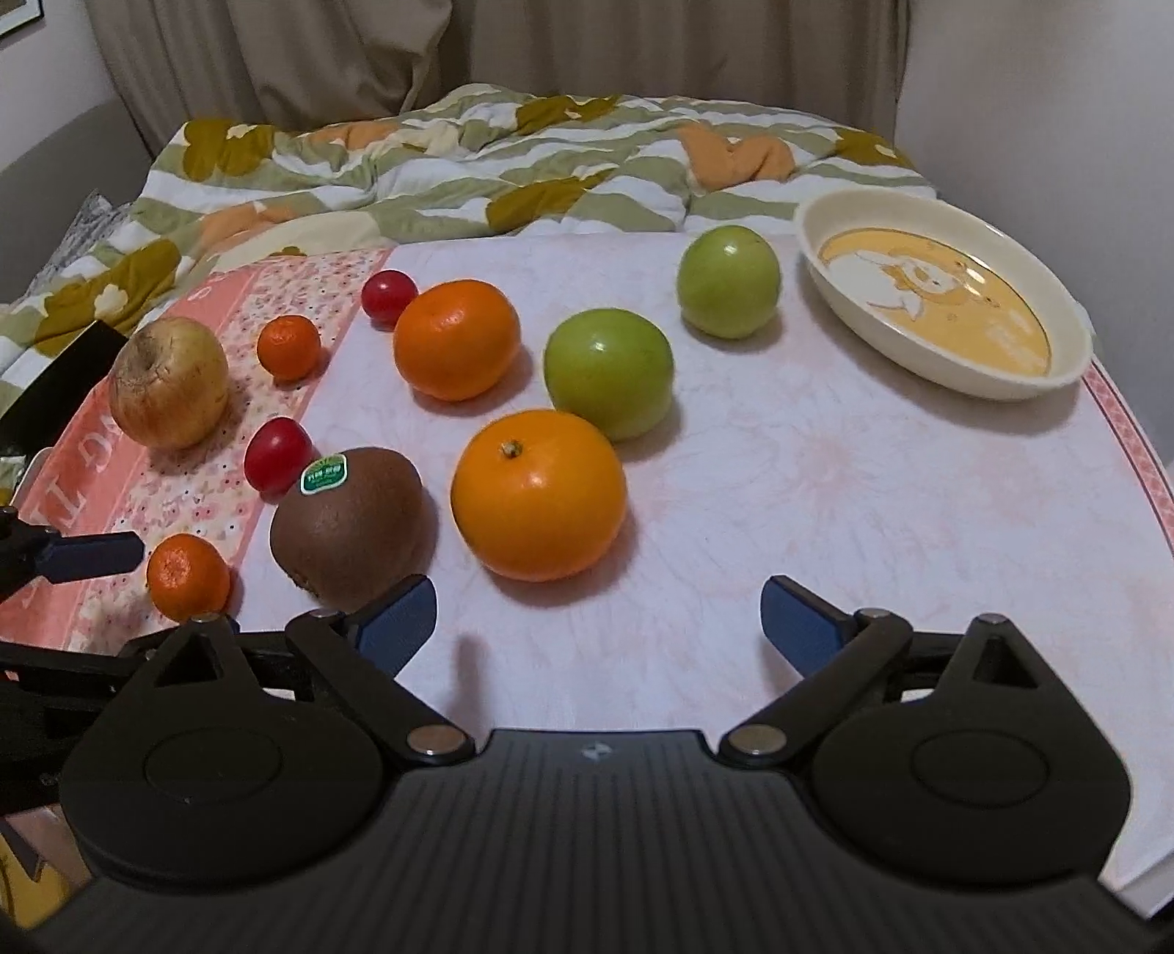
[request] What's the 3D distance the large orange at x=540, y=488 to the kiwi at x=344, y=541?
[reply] The large orange at x=540, y=488 and the kiwi at x=344, y=541 sit about 6.7 cm from each other.
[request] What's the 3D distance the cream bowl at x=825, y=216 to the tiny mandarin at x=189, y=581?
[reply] The cream bowl at x=825, y=216 and the tiny mandarin at x=189, y=581 sit about 38.9 cm from each other.
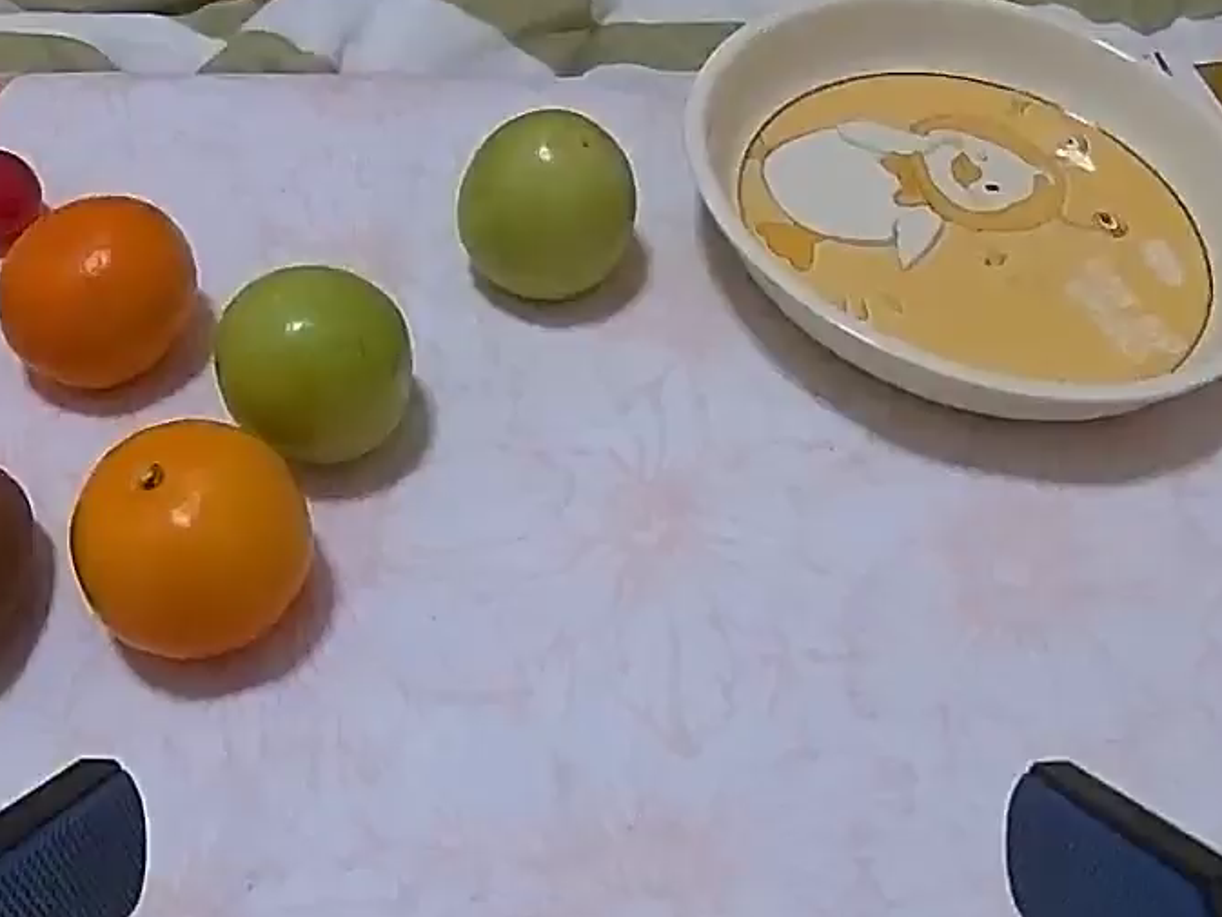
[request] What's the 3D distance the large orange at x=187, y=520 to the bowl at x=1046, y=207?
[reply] The large orange at x=187, y=520 and the bowl at x=1046, y=207 sit about 29.9 cm from each other.
